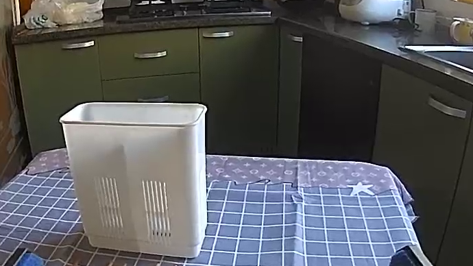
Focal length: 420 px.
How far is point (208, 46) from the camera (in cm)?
195.7
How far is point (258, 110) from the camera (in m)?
2.141
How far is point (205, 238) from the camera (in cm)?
48.3
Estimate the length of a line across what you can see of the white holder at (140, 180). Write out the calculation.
Real span ≈ 16.6 cm
Edge pixels: (133, 102), (133, 252)
Span in pixels = 252 - 102 = 150 px
